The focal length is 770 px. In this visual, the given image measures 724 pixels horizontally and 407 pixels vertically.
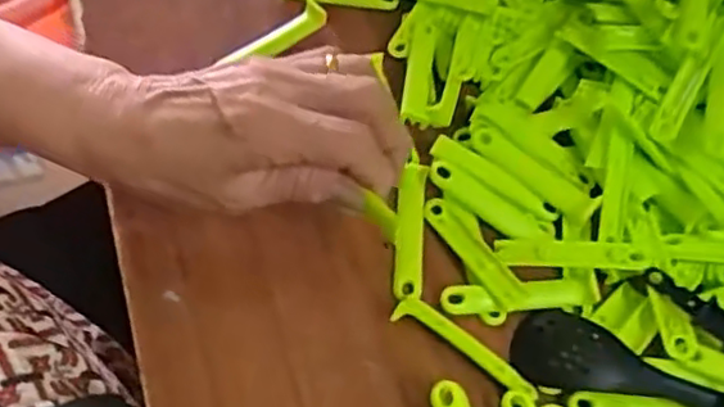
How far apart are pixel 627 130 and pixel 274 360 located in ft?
0.726

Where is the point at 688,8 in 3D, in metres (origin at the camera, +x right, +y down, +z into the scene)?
(0.171, -0.102, 0.402)

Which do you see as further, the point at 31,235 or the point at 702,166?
the point at 31,235

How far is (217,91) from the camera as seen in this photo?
34.1 centimetres

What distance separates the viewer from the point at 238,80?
1.133ft

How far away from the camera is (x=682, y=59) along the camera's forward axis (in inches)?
16.08

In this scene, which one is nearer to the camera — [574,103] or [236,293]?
[236,293]

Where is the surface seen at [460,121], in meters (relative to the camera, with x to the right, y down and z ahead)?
(0.057, -0.048, 0.449)

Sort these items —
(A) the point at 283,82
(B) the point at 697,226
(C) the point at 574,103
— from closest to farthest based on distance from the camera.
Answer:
(A) the point at 283,82 → (B) the point at 697,226 → (C) the point at 574,103

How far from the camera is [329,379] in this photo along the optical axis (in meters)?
0.361

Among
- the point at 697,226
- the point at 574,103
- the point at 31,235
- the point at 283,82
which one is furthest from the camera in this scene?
the point at 31,235

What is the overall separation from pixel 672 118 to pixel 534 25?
0.337ft

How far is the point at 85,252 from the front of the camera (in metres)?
0.518

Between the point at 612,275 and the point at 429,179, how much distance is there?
106mm

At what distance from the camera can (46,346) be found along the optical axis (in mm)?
328

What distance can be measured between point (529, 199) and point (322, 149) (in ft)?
0.416

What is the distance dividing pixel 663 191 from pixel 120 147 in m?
0.271

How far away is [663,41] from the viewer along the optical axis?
41.2 centimetres

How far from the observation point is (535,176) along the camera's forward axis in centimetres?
41.0

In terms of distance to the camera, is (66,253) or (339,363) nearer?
(339,363)

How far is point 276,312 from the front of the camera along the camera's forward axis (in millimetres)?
381

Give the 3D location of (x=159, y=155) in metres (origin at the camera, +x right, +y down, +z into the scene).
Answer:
(-0.088, -0.021, 0.340)

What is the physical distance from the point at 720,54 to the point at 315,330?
0.253m
